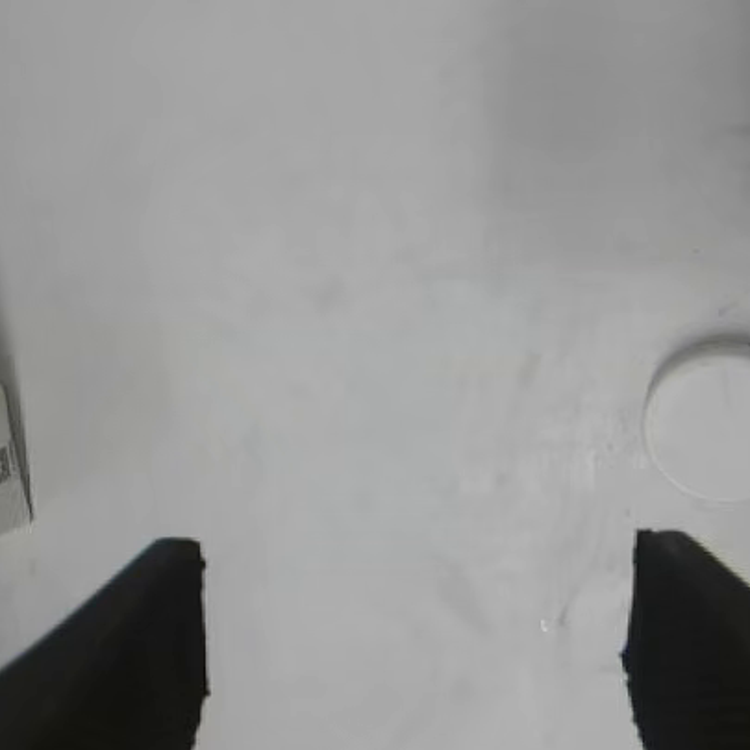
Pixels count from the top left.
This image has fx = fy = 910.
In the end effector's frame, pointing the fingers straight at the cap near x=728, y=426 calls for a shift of 8.3 cm to the right and 2.9 cm down.
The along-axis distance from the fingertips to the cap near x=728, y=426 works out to 11.1 cm.
